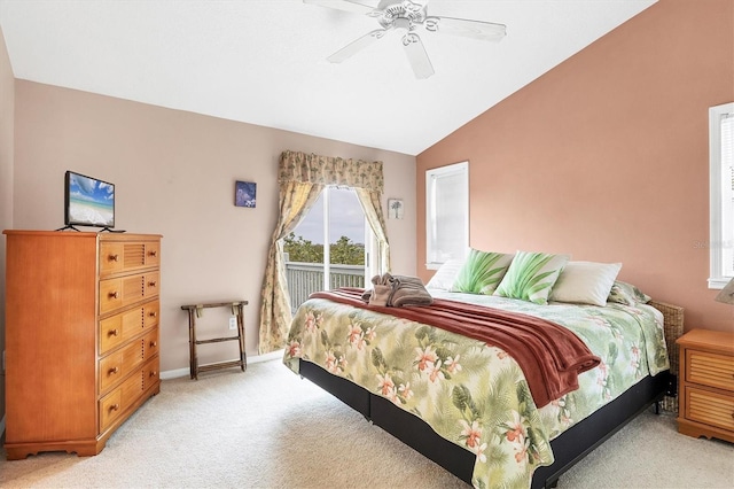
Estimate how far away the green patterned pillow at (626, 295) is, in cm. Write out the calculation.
Opposite edges: (610, 290), (651, 298)
True size ≈ 31.3 cm
Size in pixels = sqrt((651 - 610)^2 + (298 - 290)^2) = 42 px
Focal length ≈ 370 px
Depth = focal length * true size / size in pixels = 370 * 31.3 / 42 = 275.7 cm
